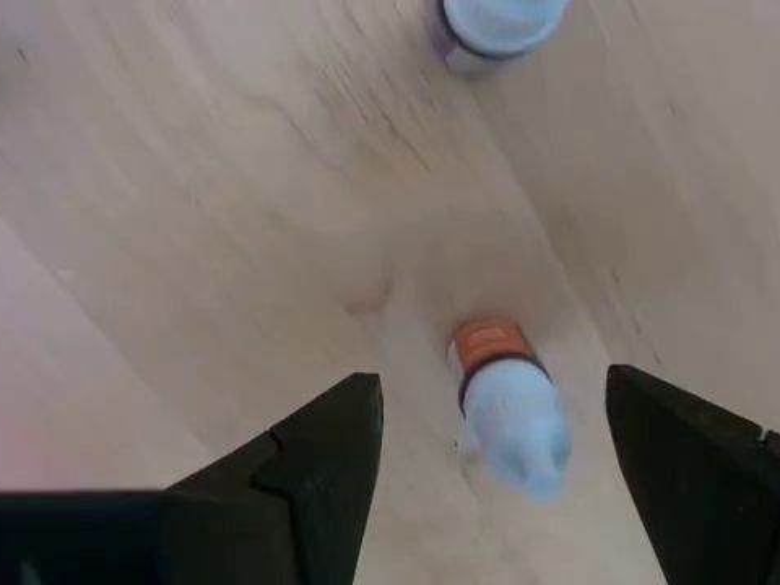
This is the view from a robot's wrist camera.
which way in the cam pic up or down so the jaws face the white cap near [502, 26]
Reply in plain English.
=> Up, toward the white cap near [502, 26].
What's the camera depth reading for the white cap near [502, 26]? Reply in plain English.
=> Roughly 7.2 centimeters.
